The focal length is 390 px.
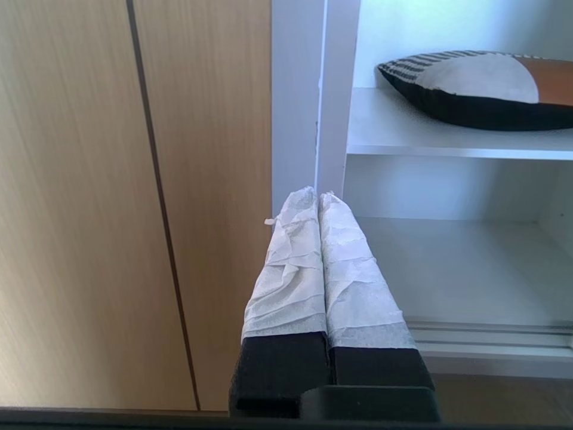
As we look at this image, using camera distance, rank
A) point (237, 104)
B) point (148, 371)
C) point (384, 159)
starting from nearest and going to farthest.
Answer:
point (237, 104) < point (148, 371) < point (384, 159)

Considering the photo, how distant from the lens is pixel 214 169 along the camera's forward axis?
628mm

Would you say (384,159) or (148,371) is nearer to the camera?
(148,371)

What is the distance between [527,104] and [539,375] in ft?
2.207

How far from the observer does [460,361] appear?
93.2cm

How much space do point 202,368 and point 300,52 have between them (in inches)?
26.18

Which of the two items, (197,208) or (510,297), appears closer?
(197,208)

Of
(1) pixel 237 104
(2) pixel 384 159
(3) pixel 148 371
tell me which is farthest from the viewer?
(2) pixel 384 159

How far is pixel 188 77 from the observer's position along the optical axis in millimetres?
565

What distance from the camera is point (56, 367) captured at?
2.783 feet

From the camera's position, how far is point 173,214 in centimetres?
66.9

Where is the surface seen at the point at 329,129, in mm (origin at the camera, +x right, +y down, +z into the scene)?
(76, -153, 698)

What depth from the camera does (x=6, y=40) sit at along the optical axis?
0.552 metres

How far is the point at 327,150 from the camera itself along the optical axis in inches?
28.14

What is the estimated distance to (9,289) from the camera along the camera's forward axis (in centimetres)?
75.9

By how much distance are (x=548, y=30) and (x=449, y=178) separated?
1.525ft

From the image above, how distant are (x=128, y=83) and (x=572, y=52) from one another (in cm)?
116.0

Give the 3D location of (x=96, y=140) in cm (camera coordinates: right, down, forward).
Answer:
(-30.4, -12.0, 61.4)

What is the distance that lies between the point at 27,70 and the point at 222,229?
15.09 inches

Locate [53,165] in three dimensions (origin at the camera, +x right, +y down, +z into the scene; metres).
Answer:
(-0.391, -0.083, 0.638)

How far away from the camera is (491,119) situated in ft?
2.590

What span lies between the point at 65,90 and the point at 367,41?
78.9 cm

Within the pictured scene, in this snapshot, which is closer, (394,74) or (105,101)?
(105,101)
